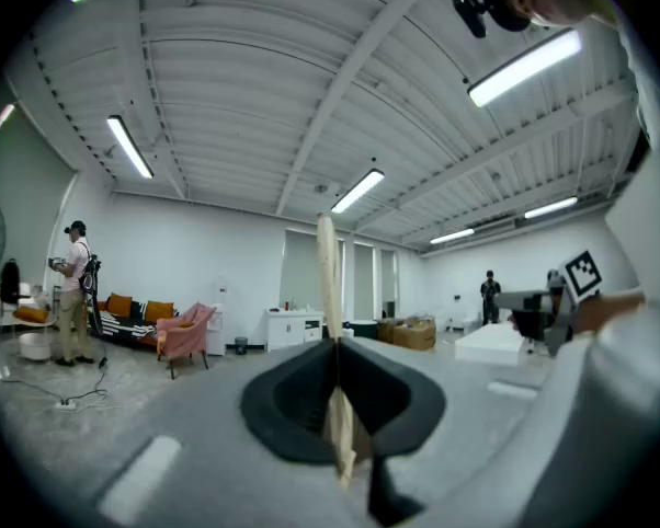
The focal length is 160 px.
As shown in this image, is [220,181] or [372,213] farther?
[372,213]

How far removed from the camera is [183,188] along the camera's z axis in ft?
7.106

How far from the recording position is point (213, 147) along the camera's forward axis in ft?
5.123

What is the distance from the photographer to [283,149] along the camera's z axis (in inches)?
68.10

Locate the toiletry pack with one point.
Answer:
(328, 275)

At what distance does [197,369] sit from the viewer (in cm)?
158.6

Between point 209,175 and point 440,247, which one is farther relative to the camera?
point 440,247

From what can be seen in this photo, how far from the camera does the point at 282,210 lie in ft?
10.373

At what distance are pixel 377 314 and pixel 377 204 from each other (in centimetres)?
274.1

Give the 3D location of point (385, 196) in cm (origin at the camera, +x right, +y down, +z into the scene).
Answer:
(96.5, -117.3, 267.8)

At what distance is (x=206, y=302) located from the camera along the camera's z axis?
246.7 cm

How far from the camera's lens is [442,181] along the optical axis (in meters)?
1.915

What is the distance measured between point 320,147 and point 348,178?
0.677 metres

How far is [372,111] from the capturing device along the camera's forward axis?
1205mm

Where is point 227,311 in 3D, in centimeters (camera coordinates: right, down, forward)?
(-180.1, 85.2, 260.6)

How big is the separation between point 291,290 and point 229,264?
1286mm

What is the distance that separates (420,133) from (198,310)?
141.51 inches

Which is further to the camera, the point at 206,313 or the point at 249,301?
the point at 249,301
